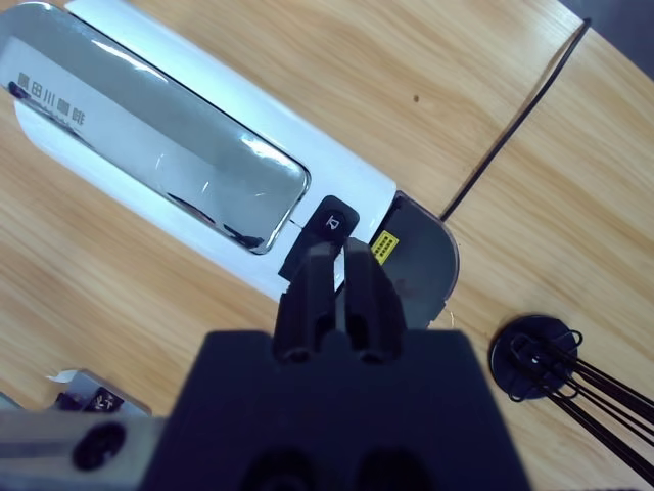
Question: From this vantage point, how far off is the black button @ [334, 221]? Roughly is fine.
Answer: Estimated at 15 centimeters.

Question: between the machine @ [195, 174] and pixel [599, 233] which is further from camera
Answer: The more distant is pixel [599, 233].

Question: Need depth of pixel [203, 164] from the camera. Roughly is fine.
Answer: It's 15 centimeters away.

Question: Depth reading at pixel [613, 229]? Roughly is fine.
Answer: About 37 centimeters from the camera.

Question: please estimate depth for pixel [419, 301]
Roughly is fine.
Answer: Roughly 21 centimeters from the viewpoint.

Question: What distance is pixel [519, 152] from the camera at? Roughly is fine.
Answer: Approximately 36 centimeters.

